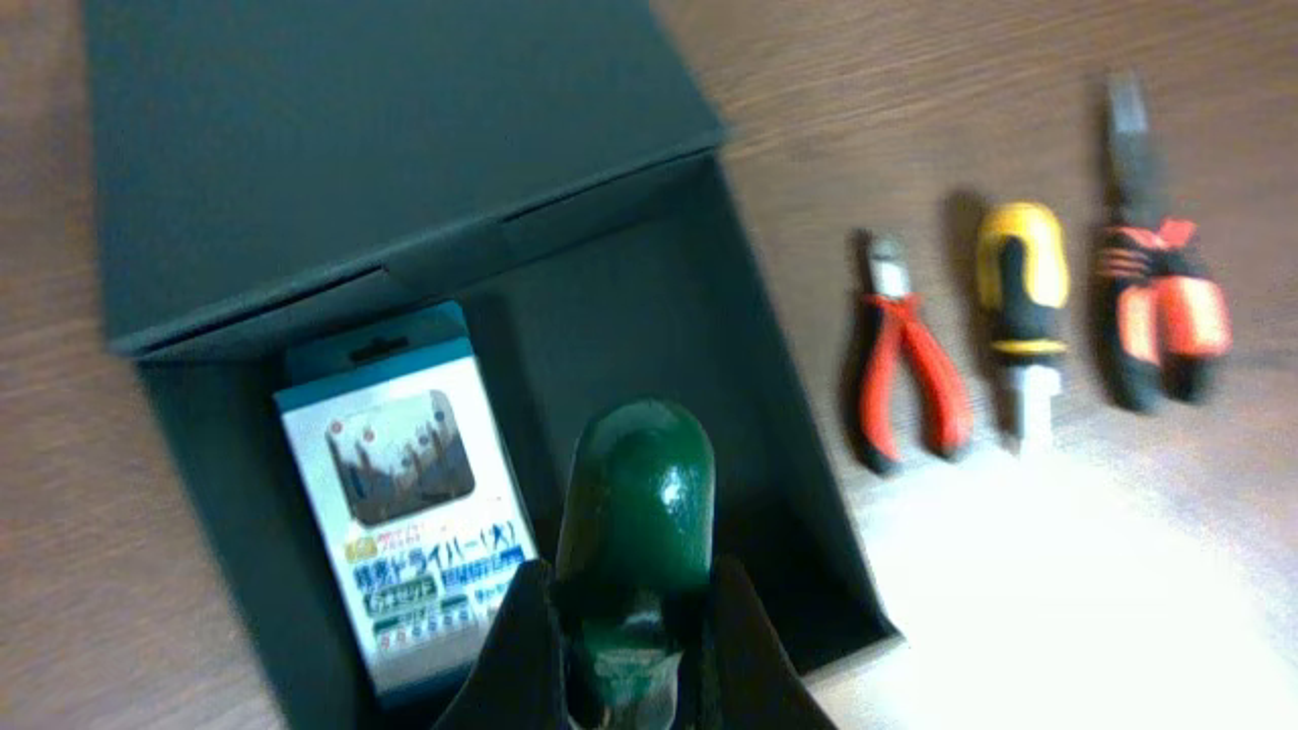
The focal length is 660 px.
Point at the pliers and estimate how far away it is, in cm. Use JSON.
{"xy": [1161, 297], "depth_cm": 32.2}
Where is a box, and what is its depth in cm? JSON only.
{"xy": [368, 161], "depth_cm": 21.3}
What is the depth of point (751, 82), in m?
0.300
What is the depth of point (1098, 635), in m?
0.325
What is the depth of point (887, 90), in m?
0.309
